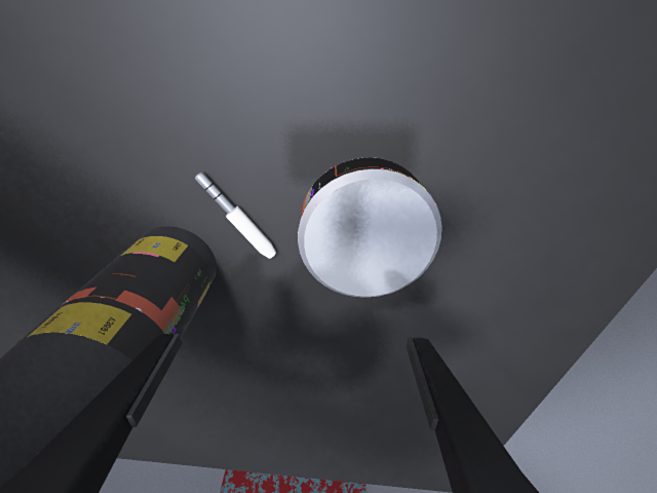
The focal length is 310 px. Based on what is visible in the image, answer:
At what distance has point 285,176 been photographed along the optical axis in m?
0.195

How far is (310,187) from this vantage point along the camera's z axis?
0.653 feet

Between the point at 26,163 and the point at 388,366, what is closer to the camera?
the point at 26,163

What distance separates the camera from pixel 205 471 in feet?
6.443

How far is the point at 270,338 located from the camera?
0.865ft

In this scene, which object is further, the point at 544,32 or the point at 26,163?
the point at 26,163

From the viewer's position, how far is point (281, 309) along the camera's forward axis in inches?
9.78

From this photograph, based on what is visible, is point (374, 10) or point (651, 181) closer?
point (374, 10)

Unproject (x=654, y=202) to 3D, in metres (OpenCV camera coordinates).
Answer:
(0.217, -0.029, 0.205)

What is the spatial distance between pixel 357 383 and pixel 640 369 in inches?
77.99

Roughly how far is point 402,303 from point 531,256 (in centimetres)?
9.9

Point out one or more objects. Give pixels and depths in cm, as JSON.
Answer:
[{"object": "can", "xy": [368, 228], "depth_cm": 17.4}, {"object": "bottle", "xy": [98, 338], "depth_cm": 12.7}, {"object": "plug", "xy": [238, 218], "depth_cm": 19.9}]

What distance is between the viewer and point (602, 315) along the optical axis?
0.252 m

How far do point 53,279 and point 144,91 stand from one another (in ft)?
0.543

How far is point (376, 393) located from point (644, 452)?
267.3 cm

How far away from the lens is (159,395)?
0.301m

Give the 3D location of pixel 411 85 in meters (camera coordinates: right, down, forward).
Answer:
(0.046, -0.089, 0.171)

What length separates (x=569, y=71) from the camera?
168mm
